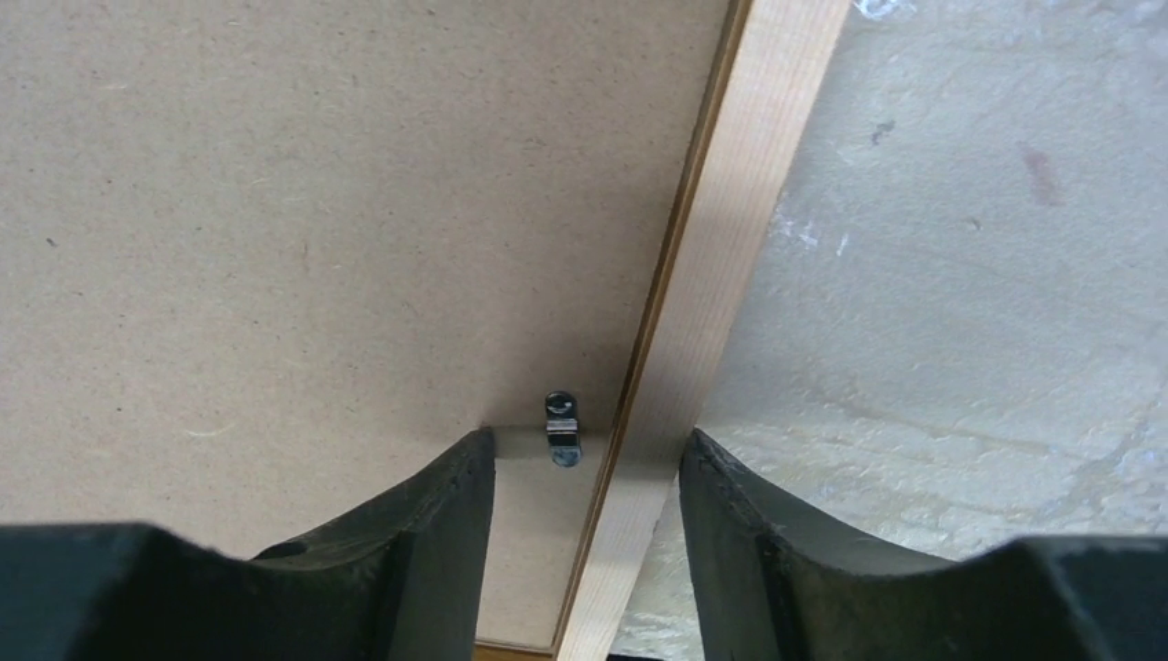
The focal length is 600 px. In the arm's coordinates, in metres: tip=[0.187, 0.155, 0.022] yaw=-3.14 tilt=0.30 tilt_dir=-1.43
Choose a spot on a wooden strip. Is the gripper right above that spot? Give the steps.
Wooden strip: pixel (780, 35)
Spot straight below the gripper: (587, 439)
Gap right in the image: about 0.033 m
Gap up in the image: about 0.091 m
Image right, in the arm's axes = (cos(yaw), sin(yaw)) = (cos(-3.14), sin(-3.14)) = (-1.000, -0.002)
Image up, in the arm's axes = (-sin(yaw), cos(yaw)) = (0.002, -1.000)
Move = gap right * image right + gap up * image up = 0.033 * (-1.000, -0.002) + 0.091 * (0.002, -1.000) = (-0.033, -0.091) m
New position = tip + move = (0.187, 0.155) + (-0.033, -0.091) = (0.154, 0.064) m
Distance to move = sqrt((-0.033)^2 + (-0.091)^2) = 0.097 m
Lined up (within 0.02 m)? 0.097 >= 0.02, so no
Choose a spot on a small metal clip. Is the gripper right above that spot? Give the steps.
Small metal clip: pixel (561, 402)
Spot straight below the gripper: (587, 439)
Gap right in the image: about -0.006 m
Gap up in the image: about 0.011 m
Image right, in the arm's axes = (cos(yaw), sin(yaw)) = (cos(-3.14), sin(-3.14)) = (-1.000, -0.002)
Image up, in the arm's axes = (-sin(yaw), cos(yaw)) = (0.002, -1.000)
Move = gap right * image right + gap up * image up = -0.006 * (-1.000, -0.002) + 0.011 * (0.002, -1.000) = (0.006, -0.011) m
New position = tip + move = (0.187, 0.155) + (0.006, -0.011) = (0.193, 0.144) m
Distance to move = sqrt(0.006^2 + (-0.011)^2) = 0.013 m
Lined up (within 0.02 m)? 0.013 < 0.02, so yes
